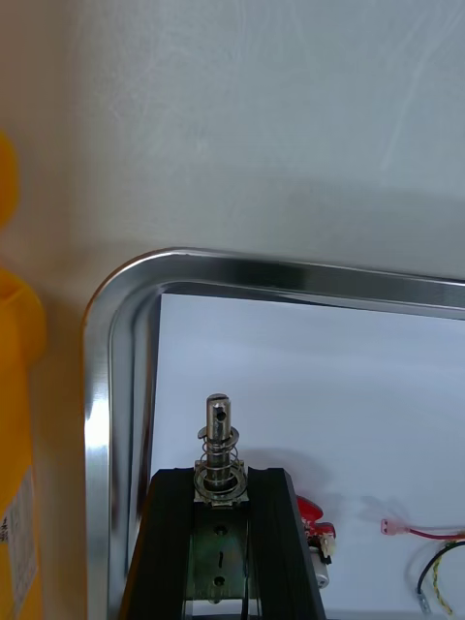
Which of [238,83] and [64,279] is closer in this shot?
[238,83]

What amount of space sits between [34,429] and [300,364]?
0.135 metres

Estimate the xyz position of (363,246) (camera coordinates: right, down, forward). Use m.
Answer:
(0.061, -0.023, 0.164)

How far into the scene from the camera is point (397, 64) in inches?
5.58

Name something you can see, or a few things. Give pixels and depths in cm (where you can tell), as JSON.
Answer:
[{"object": "table", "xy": [251, 116], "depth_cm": 14.6}, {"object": "red-yellow cable", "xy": [426, 535]}, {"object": "tray", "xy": [291, 277], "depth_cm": 13.6}, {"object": "red board", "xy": [311, 511], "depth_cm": 19.3}]

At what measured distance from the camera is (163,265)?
0.134 metres

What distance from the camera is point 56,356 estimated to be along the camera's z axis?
17.5 centimetres

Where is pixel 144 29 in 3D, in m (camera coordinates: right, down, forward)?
(-0.028, -0.098, 0.135)

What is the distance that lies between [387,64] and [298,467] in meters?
0.188

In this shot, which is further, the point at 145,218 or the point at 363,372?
the point at 363,372

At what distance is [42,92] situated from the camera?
14.1 centimetres

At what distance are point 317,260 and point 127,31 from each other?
113mm

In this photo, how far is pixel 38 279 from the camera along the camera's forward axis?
163mm

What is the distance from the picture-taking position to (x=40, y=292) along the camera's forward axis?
0.165 metres

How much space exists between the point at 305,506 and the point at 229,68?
20.2cm

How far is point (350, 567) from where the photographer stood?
0.747 feet

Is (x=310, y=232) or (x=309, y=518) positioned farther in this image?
(x=309, y=518)

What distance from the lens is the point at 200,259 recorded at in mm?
134
